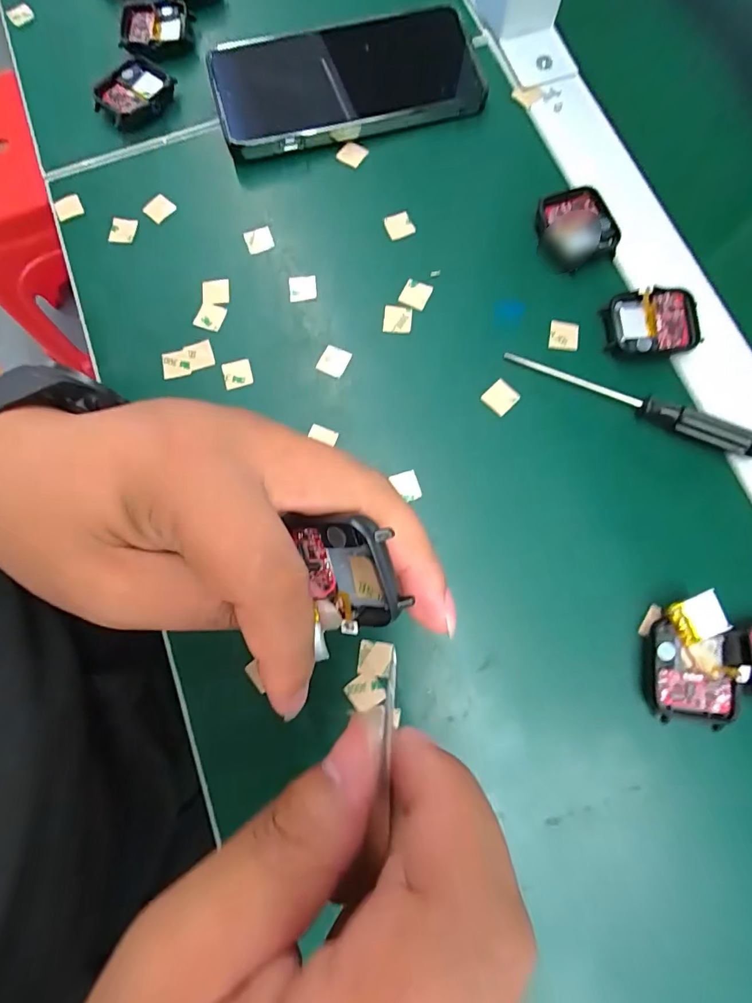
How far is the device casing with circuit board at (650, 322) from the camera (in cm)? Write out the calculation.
Opposite edges: (601, 321), (699, 322)
True size ≈ 5.2 cm
Size in pixels = √((699 - 601)² + (322 - 321)²) = 98 px
Focal length ≈ 460 px
Distance = focal length · true size / size in pixels = 460 · 5.2 / 98 = 24.4 cm
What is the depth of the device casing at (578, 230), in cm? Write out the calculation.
Opposite edges: (539, 246), (615, 221)
True size ≈ 4.6 cm
Size in pixels = √((615 - 539)² + (246 - 221)²) = 80 px
Distance = focal length · true size / size in pixels = 460 · 4.6 / 80 = 26.4 cm
